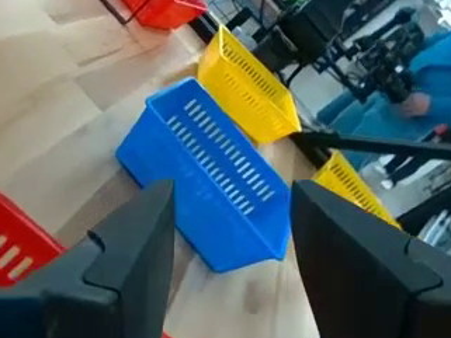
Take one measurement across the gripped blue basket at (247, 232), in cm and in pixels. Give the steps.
Actual span ≈ 14.6 cm
Edges: (146, 106), (276, 258)
Span in pixels = √((276 − 146)² + (258 − 106)²) = 200 px
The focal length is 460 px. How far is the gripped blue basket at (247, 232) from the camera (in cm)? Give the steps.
Distance from the camera = focal length × actual span ÷ span in pixels = 460 × 14.6 ÷ 200 = 33.6 cm
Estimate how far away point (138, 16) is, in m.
0.576
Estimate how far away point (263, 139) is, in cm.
61.9
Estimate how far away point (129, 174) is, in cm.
36.2
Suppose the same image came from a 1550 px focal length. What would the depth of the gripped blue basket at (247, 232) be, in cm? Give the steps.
Distance from the camera = focal length × actual span ÷ span in pixels = 1550 × 14.6 ÷ 200 = 113.2 cm
